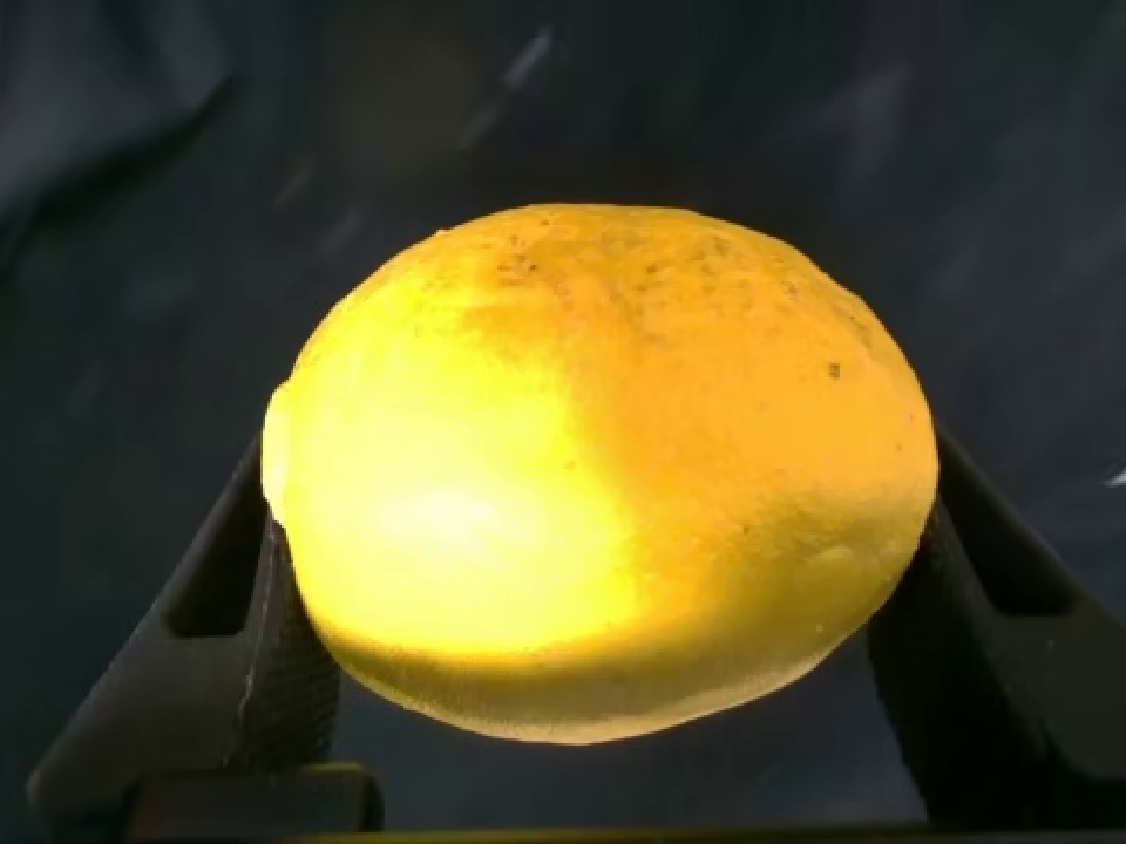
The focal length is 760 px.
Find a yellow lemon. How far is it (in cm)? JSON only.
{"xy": [599, 444], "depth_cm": 6.6}
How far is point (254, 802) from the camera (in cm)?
6.2
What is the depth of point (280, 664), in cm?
7.6
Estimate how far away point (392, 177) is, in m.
0.156
